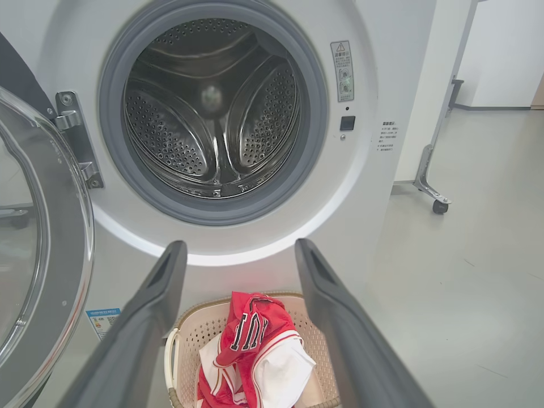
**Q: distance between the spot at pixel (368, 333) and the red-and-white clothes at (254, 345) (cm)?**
38.0 cm

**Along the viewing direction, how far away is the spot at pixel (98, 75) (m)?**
0.319 m

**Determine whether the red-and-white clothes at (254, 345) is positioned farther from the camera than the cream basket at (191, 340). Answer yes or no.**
No

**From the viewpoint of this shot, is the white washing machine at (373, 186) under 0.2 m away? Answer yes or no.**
No

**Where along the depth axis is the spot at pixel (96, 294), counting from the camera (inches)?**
18.4 in

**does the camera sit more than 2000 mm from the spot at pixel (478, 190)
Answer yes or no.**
No

